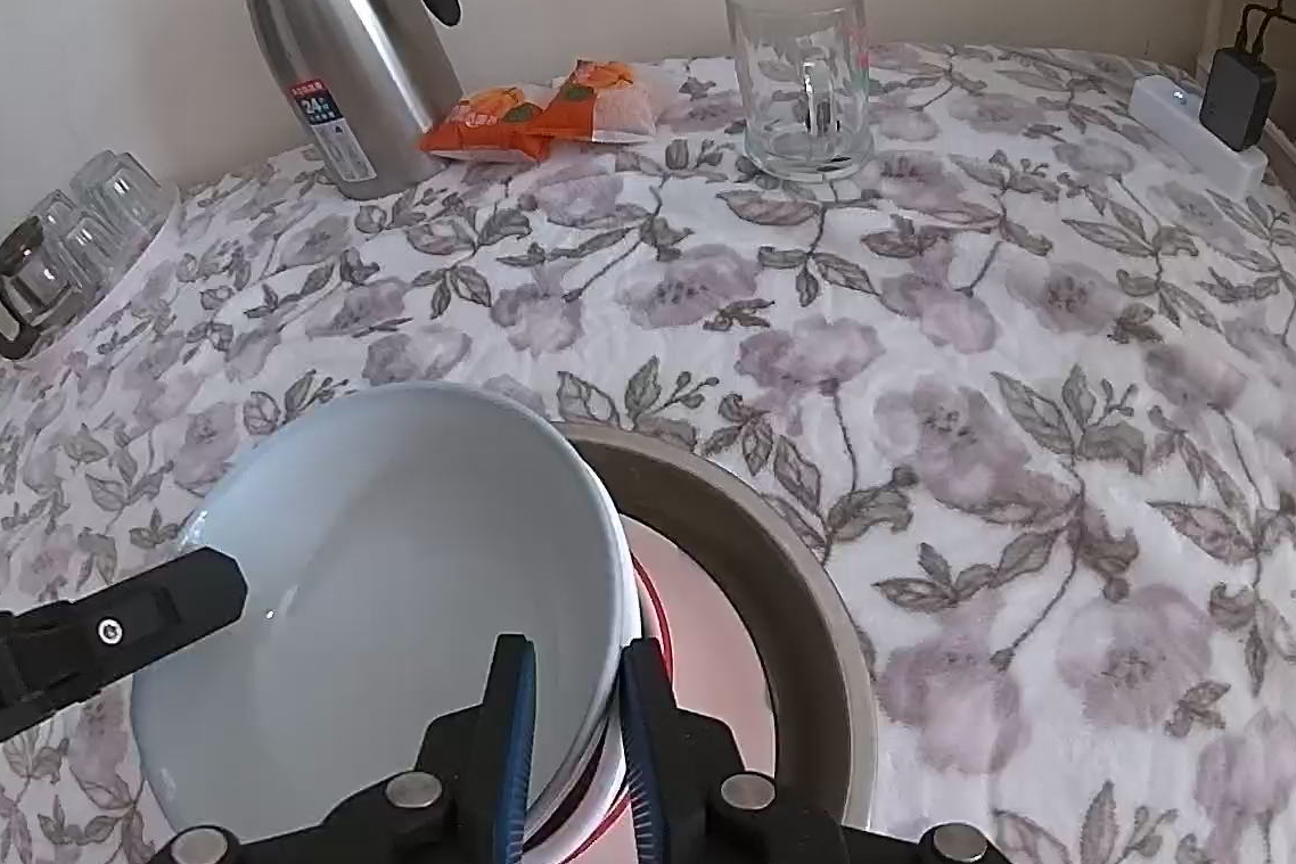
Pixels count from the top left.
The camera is 26 centimetres above the table.
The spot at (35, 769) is 0 centimetres above the table.
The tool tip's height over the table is 13 centimetres.
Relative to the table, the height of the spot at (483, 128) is 3 centimetres.
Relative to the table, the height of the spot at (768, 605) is 5 centimetres.
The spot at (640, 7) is 4 centimetres above the table.
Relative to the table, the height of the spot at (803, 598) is 6 centimetres.
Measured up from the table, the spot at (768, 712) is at 6 centimetres.
